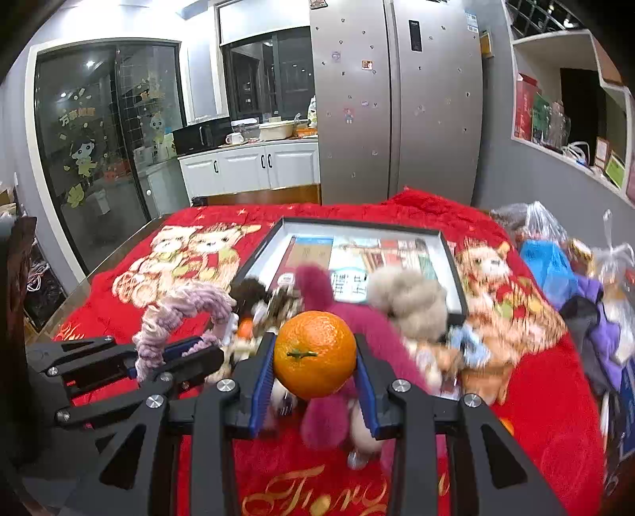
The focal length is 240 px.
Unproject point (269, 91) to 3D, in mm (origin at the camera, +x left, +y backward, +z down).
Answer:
(390, -1754, -1675)

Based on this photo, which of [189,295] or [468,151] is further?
[468,151]

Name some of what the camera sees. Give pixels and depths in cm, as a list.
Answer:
- tall silver steel refrigerator (397, 103): 94.8 cm

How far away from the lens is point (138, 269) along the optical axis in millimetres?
434

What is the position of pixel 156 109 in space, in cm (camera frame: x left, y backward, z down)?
(139.7, -147.4, -147.4)

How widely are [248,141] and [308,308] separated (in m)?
1.977

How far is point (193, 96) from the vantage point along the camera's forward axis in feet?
5.606

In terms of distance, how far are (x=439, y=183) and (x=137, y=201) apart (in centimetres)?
218.5

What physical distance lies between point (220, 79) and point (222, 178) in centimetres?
105.1

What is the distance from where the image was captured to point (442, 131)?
964 mm

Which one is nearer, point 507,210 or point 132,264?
point 132,264

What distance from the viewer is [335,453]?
177mm

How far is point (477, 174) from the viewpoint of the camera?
110.3 centimetres

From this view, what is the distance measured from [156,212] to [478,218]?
229.6cm

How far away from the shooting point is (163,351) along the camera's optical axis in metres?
0.117

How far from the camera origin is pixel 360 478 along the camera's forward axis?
155 millimetres

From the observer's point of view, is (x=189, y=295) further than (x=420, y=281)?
No

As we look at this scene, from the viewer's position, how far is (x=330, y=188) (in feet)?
4.382
